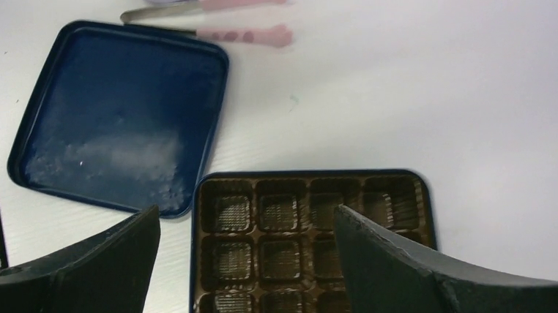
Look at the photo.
end effector approach distance the box at (306, 174): 74mm.
side shift to align with the box at (306, 174): Right: 46mm.
